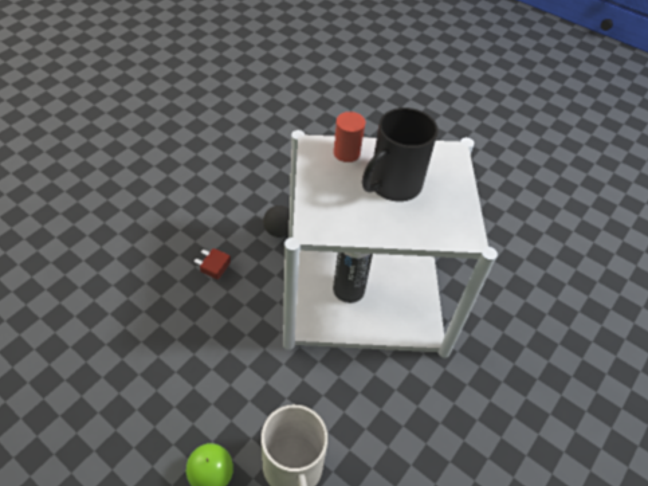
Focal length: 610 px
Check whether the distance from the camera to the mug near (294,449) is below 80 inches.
yep
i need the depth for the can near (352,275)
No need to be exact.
approximately 37 inches
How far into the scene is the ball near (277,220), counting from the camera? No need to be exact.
approximately 41 inches
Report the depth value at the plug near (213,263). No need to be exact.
approximately 40 inches
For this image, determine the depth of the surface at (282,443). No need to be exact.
approximately 34 inches
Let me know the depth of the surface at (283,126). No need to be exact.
approximately 50 inches
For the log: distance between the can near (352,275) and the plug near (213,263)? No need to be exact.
approximately 10 inches
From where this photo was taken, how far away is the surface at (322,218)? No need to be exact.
approximately 31 inches
